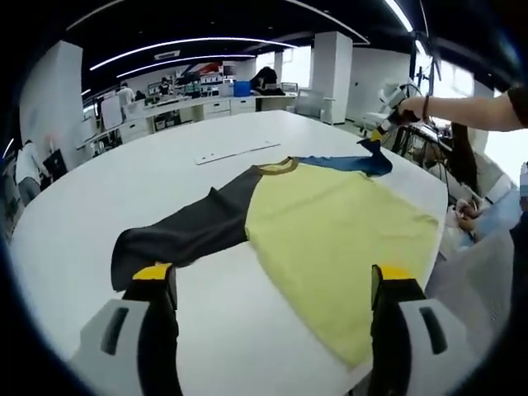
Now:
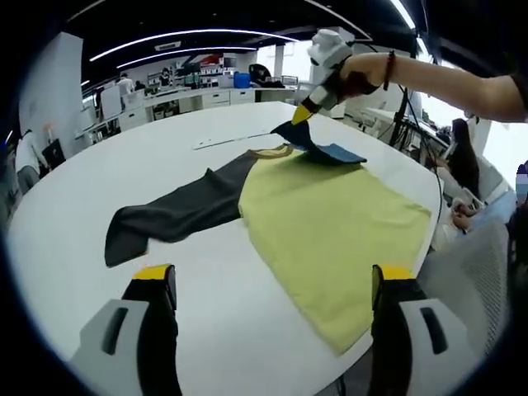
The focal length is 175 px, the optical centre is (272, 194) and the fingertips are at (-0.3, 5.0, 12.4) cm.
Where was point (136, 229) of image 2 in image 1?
[142, 253]
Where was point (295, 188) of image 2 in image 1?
[302, 205]
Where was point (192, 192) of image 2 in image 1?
[197, 213]
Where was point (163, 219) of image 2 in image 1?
[170, 243]
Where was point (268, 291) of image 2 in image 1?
[275, 309]
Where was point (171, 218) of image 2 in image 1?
[177, 241]
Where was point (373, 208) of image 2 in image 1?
[380, 220]
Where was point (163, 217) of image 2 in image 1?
[170, 240]
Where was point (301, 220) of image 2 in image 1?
[309, 239]
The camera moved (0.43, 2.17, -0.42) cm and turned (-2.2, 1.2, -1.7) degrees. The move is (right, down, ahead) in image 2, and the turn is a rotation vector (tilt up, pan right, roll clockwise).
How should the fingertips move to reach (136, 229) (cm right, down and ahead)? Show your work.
Match in image 1: (142, 253)
Lens distortion: too large to triangulate
Depth ≈ 21.5 cm
Right of the camera ≈ -21.9 cm
Down from the camera ≈ 5.8 cm
Offset = (right, down, depth) − fingertips = (-21.9, 5.8, 21.5) − (-0.3, 5.0, 12.4) = (-21.6, 0.8, 9.1) cm
Between the fingers? no
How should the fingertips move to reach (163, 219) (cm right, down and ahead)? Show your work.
Match in image 1: (170, 243)
Lens distortion: too large to triangulate
Depth ≈ 23.9 cm
Right of the camera ≈ -17.3 cm
Down from the camera ≈ 4.1 cm
Offset = (right, down, depth) − fingertips = (-17.3, 4.1, 23.9) − (-0.3, 5.0, 12.4) = (-17.0, -0.9, 11.5) cm
Between the fingers? no
